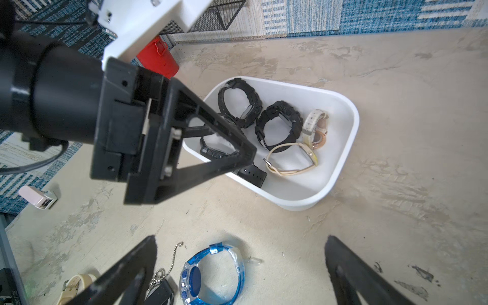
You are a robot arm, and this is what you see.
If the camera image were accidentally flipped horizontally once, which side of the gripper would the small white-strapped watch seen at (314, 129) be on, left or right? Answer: left
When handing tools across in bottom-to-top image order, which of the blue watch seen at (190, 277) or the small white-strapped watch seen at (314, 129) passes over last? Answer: the small white-strapped watch
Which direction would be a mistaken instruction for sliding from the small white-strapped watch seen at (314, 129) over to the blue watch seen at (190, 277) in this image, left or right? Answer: right
